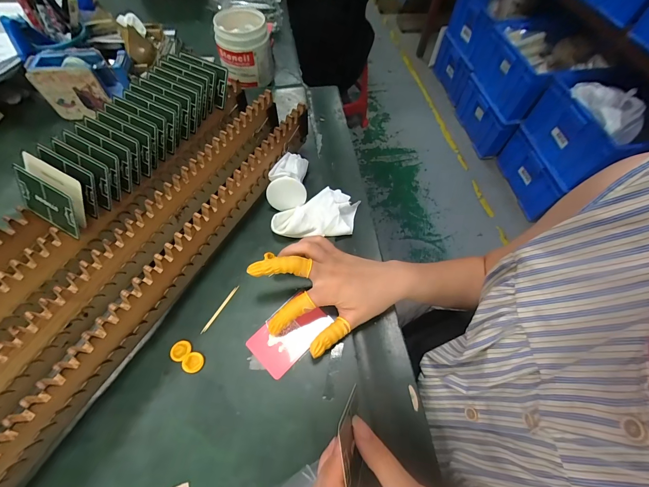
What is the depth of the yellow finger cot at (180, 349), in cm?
31.2
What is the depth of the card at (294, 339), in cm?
32.9
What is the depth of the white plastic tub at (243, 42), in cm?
55.4
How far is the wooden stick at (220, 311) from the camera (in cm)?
33.9
